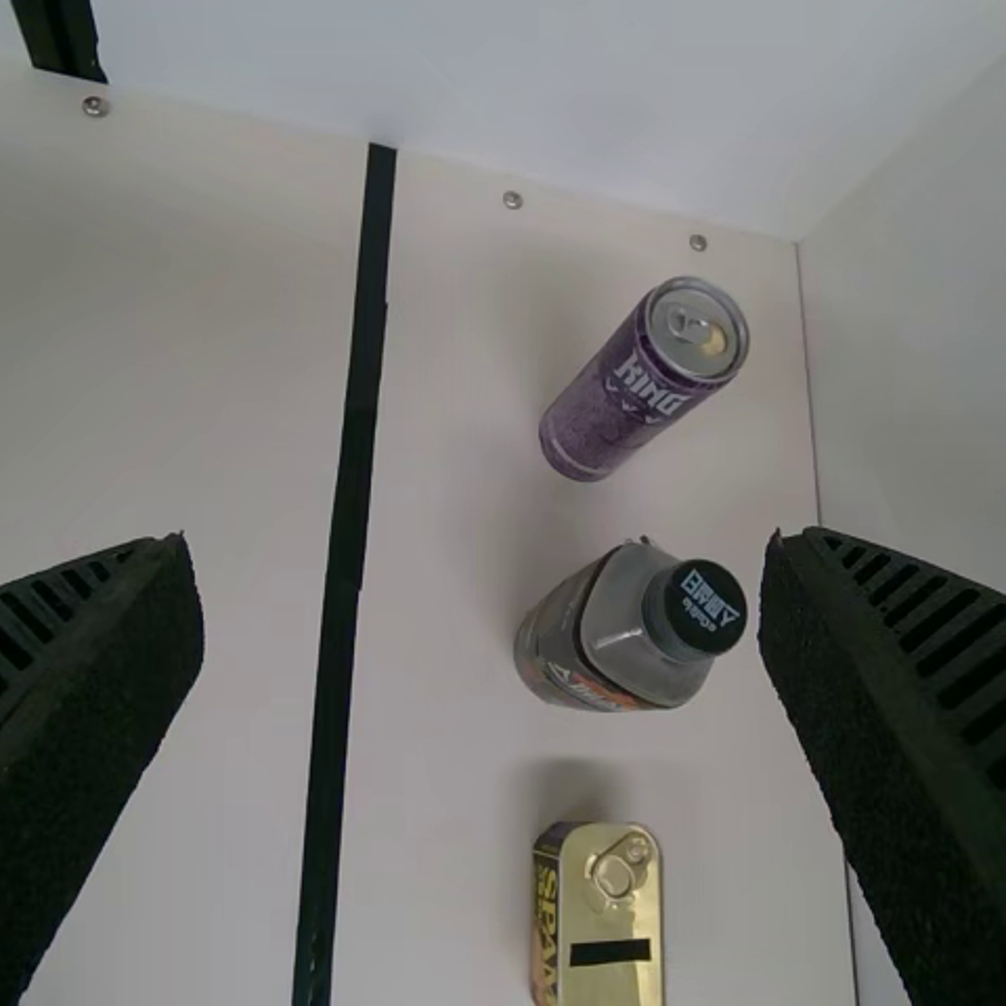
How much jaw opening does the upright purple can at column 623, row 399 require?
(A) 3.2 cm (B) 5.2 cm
(B)

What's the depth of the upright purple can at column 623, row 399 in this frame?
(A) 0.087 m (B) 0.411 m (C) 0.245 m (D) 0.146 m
(B)

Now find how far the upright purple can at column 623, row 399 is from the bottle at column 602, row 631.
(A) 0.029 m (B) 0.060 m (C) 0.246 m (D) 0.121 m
(D)

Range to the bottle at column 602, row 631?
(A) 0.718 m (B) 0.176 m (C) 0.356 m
(C)

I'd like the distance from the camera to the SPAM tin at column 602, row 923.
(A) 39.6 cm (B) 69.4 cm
(A)

